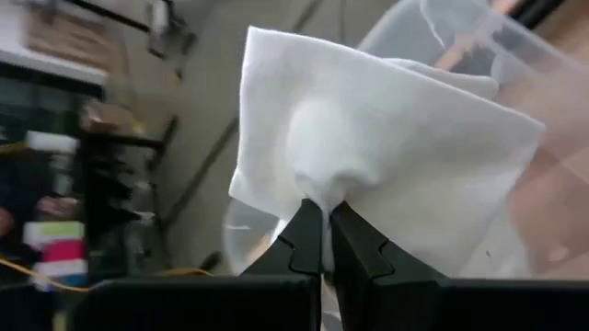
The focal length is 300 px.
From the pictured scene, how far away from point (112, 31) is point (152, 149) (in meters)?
2.453

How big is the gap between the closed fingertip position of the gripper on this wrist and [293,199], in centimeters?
1.6

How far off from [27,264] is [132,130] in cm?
221.3

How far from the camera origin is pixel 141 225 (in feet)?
9.029

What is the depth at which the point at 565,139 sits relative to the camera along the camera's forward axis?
226 mm

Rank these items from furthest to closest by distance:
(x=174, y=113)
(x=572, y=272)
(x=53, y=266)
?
(x=174, y=113) > (x=53, y=266) > (x=572, y=272)

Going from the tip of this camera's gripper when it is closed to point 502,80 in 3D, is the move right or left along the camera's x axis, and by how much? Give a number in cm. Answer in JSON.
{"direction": "right", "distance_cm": 16.6}

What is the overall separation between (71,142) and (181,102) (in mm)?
971

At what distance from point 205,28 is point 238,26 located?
543 millimetres

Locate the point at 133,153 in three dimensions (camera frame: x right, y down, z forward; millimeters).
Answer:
(-1901, -174, 3465)

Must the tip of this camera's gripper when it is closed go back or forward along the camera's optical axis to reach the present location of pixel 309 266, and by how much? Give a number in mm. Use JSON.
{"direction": "back", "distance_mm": 48}

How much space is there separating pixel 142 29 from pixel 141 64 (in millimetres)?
613

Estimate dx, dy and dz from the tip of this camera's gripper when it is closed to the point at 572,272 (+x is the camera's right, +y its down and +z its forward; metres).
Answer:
(0.192, 0.057, 0.106)

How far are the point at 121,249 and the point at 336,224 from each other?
2980 millimetres

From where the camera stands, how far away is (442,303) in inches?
1.39

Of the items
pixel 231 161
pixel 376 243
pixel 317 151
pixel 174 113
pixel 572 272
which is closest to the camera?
pixel 376 243

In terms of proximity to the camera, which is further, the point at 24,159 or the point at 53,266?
the point at 24,159

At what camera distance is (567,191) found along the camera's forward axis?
22.2cm

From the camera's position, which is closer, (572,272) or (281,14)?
(572,272)

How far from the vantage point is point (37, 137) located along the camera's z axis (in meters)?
1.934

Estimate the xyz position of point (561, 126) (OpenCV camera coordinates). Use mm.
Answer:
(205, -32, 228)

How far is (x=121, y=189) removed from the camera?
2658 millimetres

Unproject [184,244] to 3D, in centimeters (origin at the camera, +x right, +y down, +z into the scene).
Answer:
(-93.3, 63.5, 247.5)

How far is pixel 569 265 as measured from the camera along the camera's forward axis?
0.217 meters

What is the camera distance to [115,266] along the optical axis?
8.040 ft

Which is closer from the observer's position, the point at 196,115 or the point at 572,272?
the point at 572,272

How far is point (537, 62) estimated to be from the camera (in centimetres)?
24.1
